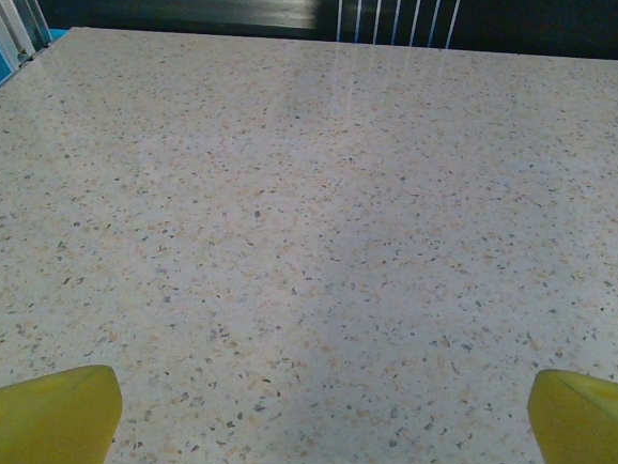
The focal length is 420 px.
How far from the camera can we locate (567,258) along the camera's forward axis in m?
0.22

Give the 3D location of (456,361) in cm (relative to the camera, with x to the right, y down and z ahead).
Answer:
(6.4, 5.7, 17.9)

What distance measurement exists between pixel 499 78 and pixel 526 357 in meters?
0.28

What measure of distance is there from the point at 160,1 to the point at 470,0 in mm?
303

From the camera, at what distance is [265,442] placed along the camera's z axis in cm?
15.6

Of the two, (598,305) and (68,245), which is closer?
(598,305)

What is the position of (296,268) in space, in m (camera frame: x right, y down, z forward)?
(-0.006, 0.019, 0.213)

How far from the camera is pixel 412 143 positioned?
29.3 cm

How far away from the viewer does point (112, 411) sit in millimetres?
93

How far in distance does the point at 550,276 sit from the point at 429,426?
0.356 feet

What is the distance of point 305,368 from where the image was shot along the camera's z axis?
176 millimetres

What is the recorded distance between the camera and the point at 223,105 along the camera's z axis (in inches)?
12.73

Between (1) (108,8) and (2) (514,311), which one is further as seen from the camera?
(1) (108,8)

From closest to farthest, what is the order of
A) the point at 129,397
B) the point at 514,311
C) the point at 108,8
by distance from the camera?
1. the point at 129,397
2. the point at 514,311
3. the point at 108,8

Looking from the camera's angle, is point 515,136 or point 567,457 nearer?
point 567,457

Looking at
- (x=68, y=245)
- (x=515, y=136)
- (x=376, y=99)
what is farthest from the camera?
(x=376, y=99)

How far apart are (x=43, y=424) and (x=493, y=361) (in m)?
0.17

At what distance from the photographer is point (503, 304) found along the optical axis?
20.1cm

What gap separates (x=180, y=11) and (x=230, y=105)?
0.17m

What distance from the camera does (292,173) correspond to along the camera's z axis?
267 mm

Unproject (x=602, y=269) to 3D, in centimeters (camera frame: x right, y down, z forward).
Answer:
(15.7, 2.0, 21.6)

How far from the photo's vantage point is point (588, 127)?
1.031 feet

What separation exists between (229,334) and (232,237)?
0.06 meters
